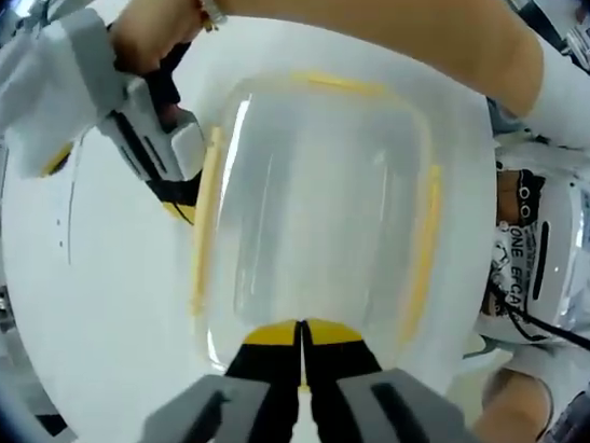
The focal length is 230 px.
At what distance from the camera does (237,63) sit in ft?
0.656

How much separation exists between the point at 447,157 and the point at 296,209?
16.9 cm

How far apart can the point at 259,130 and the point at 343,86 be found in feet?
0.317

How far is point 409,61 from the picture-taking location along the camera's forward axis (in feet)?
0.636

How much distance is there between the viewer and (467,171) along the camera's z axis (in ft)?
0.635

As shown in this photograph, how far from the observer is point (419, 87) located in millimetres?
194

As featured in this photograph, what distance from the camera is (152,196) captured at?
0.669ft

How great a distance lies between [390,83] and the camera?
0.640 feet

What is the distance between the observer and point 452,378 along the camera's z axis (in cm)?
19.6

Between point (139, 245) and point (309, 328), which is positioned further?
point (139, 245)

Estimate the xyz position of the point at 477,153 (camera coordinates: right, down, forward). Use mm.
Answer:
(212, -77, 193)

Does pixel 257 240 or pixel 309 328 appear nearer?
pixel 309 328

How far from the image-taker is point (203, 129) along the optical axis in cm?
20.2

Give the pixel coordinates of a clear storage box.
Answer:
(325, 204)

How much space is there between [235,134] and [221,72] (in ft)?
0.270

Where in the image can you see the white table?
[99, 312]

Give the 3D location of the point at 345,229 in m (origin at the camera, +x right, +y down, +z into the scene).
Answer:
(0.045, 0.007, 0.198)

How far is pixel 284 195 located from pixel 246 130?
73 millimetres
